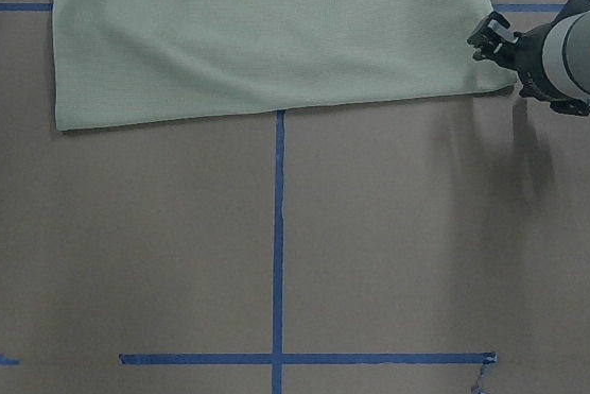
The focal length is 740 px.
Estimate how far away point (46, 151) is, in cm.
83.0
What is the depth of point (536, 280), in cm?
78.9
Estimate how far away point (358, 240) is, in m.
0.798
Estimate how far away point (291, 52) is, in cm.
86.2
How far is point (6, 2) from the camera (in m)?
0.896
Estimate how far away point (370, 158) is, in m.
0.830
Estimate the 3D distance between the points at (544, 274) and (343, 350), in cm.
23.0
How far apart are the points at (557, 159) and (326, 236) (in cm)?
27.4
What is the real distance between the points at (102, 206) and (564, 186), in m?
0.510
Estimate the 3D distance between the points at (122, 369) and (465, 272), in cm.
37.0
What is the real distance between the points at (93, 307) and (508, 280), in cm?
43.7
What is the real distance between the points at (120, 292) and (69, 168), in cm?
15.0
